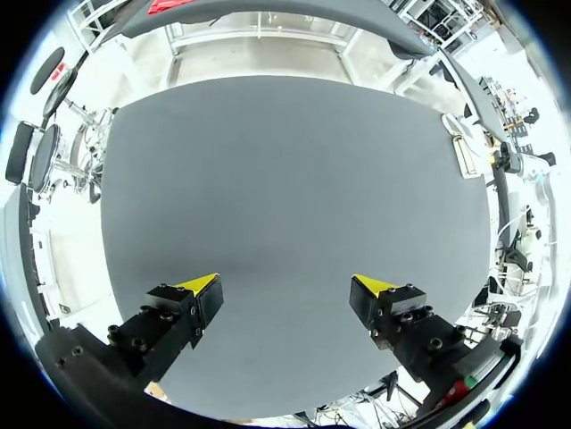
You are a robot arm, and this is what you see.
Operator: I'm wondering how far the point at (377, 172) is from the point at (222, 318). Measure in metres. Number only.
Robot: 0.362
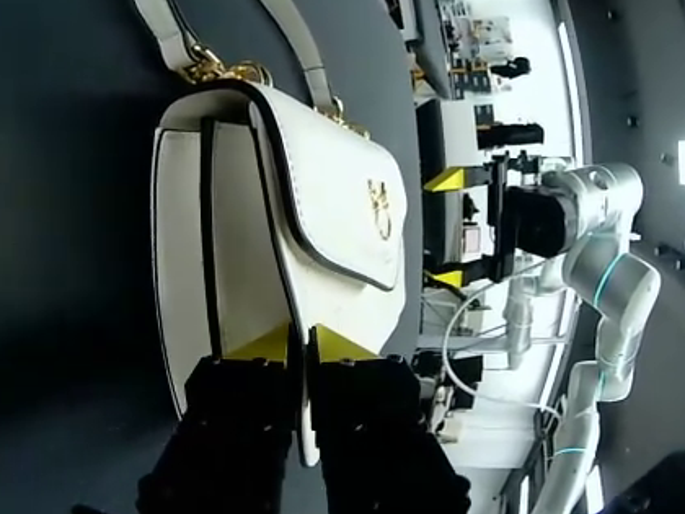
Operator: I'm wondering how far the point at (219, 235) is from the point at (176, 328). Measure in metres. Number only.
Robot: 0.047
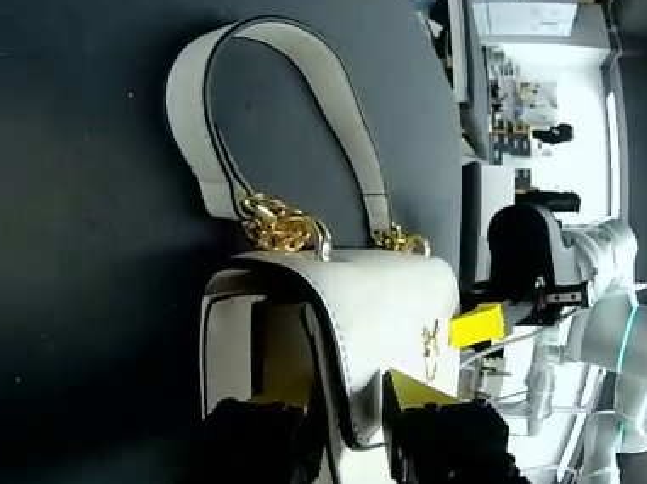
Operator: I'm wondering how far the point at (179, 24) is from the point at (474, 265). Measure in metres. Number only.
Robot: 1.524
